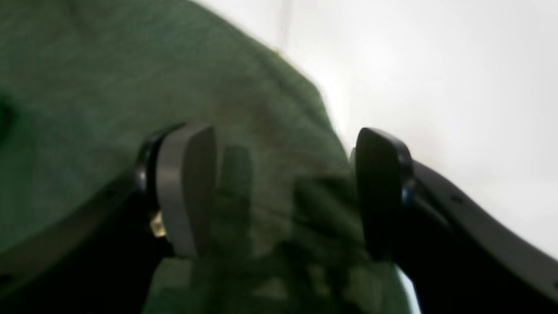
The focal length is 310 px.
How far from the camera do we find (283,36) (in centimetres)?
16.4

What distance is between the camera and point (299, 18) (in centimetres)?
16.3

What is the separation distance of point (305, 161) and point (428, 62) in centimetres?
8.1

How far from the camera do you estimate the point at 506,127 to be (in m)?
0.147

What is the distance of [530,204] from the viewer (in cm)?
14.4

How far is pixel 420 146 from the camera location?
0.153 meters

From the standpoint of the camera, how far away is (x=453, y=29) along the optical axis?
153mm

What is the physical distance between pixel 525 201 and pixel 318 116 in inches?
4.27

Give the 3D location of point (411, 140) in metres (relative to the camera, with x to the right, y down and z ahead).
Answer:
(0.066, -0.008, 0.153)

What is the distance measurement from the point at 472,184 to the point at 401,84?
6.0 centimetres

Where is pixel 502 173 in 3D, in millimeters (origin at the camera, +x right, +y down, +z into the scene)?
(108, 8, 147)

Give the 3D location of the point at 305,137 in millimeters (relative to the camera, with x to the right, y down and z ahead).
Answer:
(12, -9, 138)

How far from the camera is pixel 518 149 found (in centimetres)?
14.6

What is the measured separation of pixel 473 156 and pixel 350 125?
0.062 m

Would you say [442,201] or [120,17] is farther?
[120,17]

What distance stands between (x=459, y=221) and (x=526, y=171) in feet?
0.368

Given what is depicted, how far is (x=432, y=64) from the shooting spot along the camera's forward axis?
15.3cm

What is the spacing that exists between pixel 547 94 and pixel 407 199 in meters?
0.123

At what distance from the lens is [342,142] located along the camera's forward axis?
0.471ft

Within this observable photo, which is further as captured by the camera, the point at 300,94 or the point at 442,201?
the point at 300,94

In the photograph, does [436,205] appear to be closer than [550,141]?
Yes
